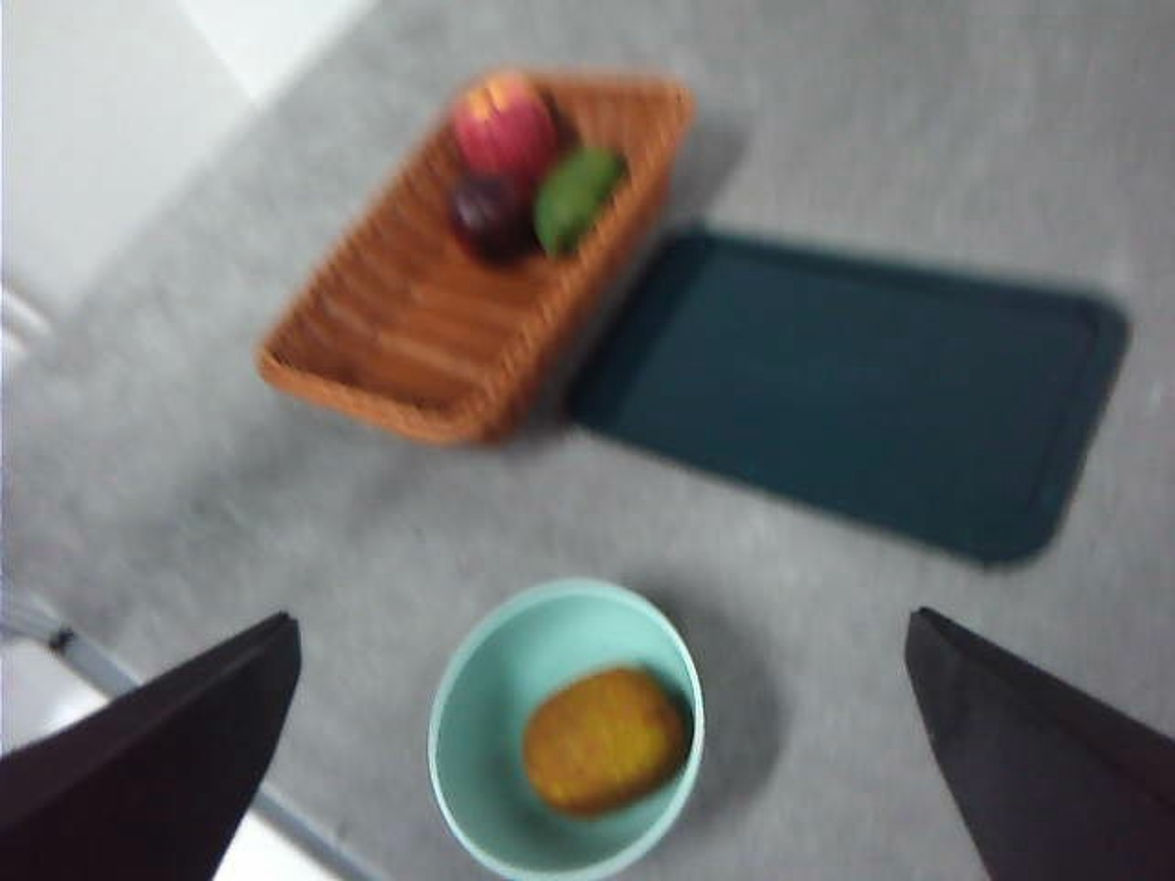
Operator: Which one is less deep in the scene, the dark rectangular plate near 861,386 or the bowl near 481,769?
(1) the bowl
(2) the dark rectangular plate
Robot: (1) the bowl
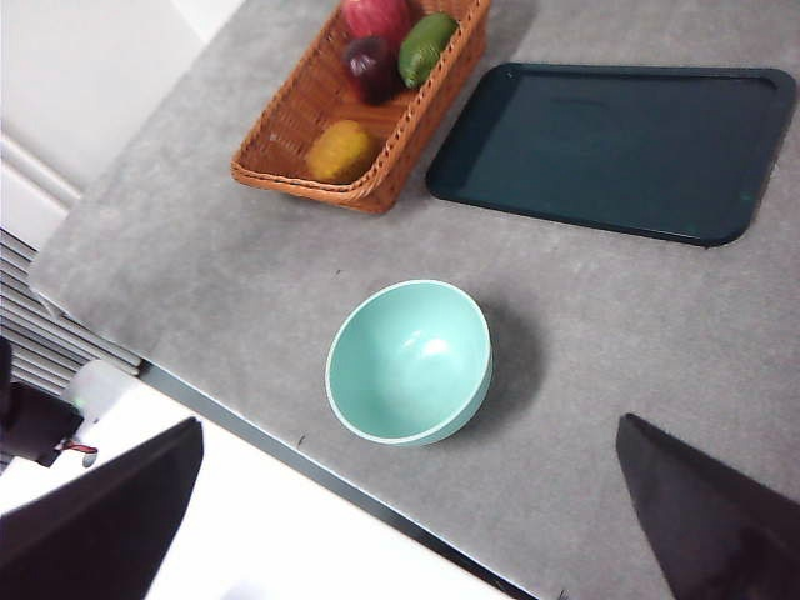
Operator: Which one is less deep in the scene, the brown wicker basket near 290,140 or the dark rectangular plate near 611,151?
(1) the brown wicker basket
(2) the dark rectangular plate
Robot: (2) the dark rectangular plate
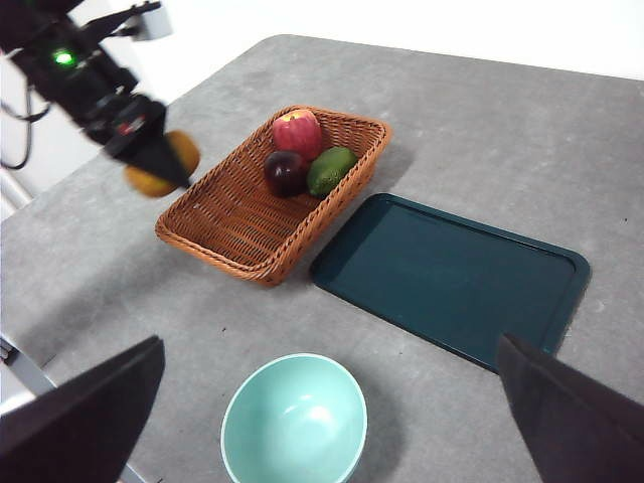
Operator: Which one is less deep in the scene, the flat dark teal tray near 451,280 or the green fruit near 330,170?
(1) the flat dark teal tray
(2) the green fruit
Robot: (1) the flat dark teal tray
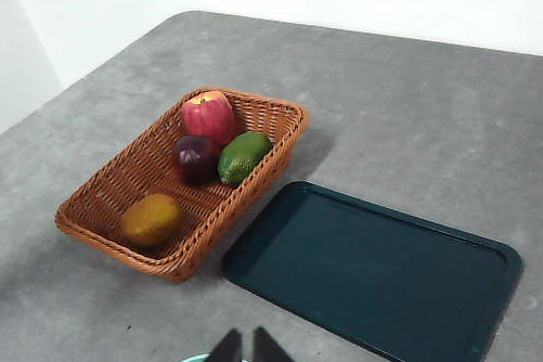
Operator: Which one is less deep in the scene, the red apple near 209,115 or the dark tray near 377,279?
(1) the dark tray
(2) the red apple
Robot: (1) the dark tray
